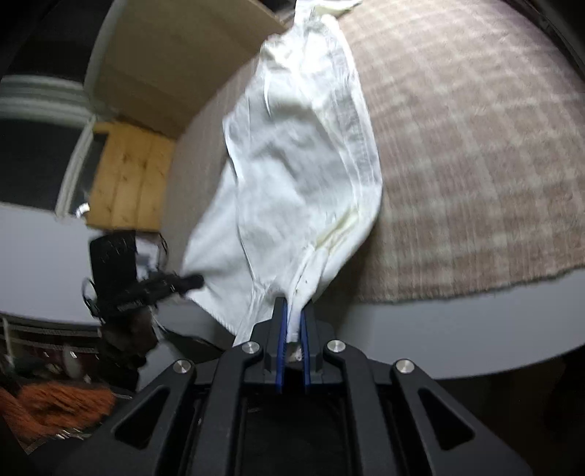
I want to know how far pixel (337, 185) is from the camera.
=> Maybe 21.1cm.
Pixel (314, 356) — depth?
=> About 7.6cm from the camera.
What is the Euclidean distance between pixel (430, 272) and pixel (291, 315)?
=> Estimated: 12.1cm.
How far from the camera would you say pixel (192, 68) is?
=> I'd say 47.5cm.
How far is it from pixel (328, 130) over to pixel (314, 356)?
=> About 22.2cm, straight-line.
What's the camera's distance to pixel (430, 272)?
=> Roughly 15.6cm.
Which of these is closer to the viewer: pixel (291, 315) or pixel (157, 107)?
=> Pixel (291, 315) is nearer the lens.
